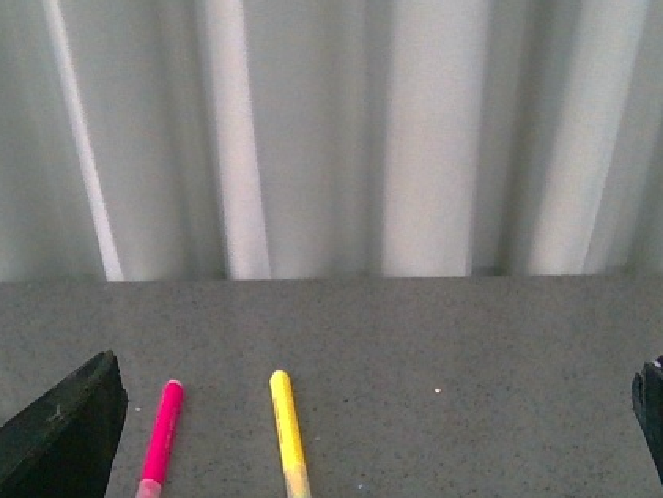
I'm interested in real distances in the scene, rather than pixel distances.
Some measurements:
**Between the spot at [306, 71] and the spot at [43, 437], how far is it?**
516 mm

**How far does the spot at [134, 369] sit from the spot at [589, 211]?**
452 mm

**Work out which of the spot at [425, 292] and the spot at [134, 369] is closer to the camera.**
the spot at [134, 369]

